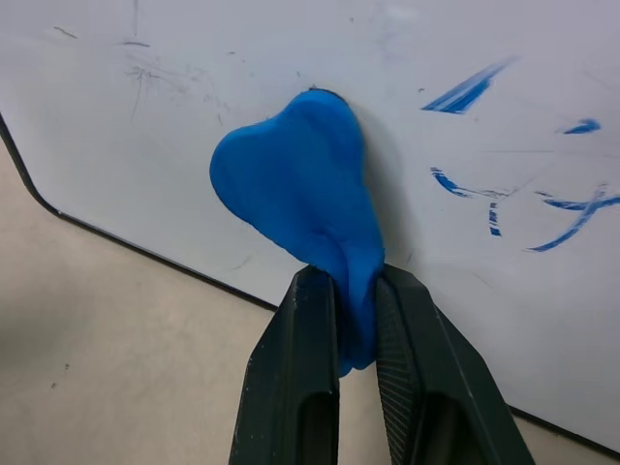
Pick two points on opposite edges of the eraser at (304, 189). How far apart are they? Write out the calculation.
True span ≈ 5.0 cm
Endpoints: (266, 120), (374, 315)
Span in pixels = sqrt((374 - 266)^2 + (315 - 120)^2) = 223 px
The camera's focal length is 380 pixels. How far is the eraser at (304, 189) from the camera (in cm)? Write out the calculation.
Distance from the camera = focal length * true span / span in pixels = 380 * 5.0 / 223 = 8.5 cm
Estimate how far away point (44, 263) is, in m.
0.156
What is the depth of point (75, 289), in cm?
15.2
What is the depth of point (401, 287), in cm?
7.8
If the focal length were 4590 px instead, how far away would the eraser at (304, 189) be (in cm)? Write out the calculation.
Distance from the camera = focal length * true span / span in pixels = 4590 * 5.0 / 223 = 102.9 cm
